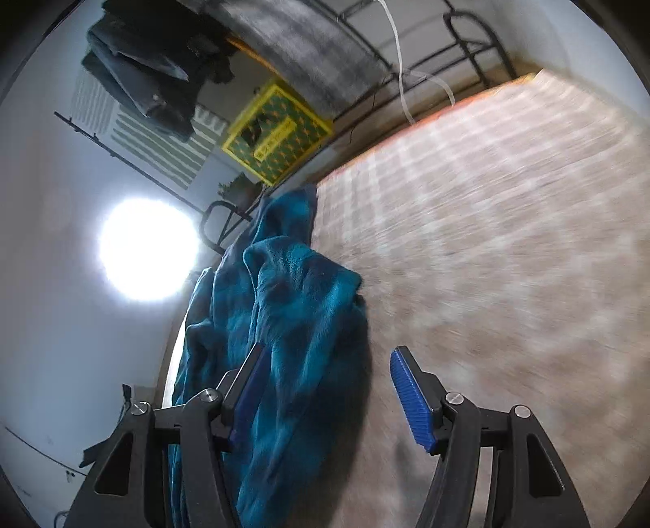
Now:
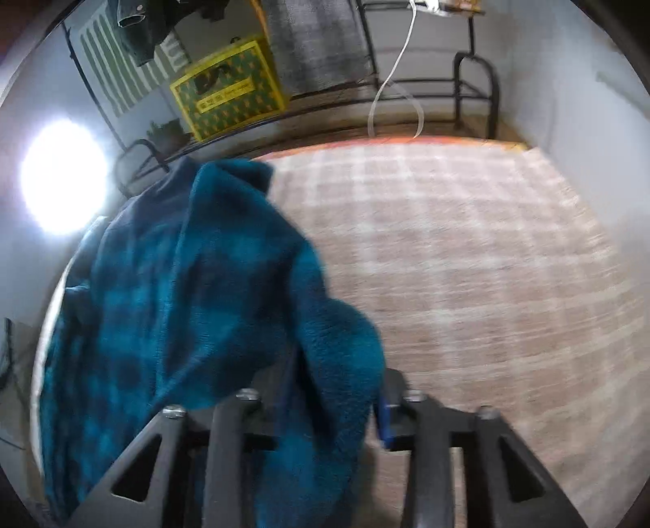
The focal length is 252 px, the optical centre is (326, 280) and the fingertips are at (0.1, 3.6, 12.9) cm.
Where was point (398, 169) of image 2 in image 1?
[436, 142]
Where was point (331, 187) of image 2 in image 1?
[389, 178]
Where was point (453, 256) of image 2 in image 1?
[497, 191]
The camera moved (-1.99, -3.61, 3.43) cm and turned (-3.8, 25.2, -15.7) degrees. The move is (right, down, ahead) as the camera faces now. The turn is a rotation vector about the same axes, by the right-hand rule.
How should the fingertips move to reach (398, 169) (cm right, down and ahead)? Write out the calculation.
Match in image 1: (436, 142)
Lens distortion: too large to triangulate
Depth ≈ 23.6 cm
Right of the camera ≈ 7.4 cm
Down from the camera ≈ -11.5 cm
From the fingertips = (right, down, depth) − fingertips = (7.4, -11.5, 23.6) − (0.1, 3.6, 12.9) = (7.3, -15.1, 10.7) cm
Between the fingers? no
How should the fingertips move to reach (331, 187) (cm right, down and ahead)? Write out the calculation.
Match in image 1: (389, 178)
Lens distortion: too large to triangulate
Depth ≈ 23.9 cm
Right of the camera ≈ 0.5 cm
Down from the camera ≈ -9.2 cm
From the fingertips = (right, down, depth) − fingertips = (0.5, -9.2, 23.9) − (0.1, 3.6, 12.9) = (0.4, -12.8, 11.0) cm
Between the fingers? no
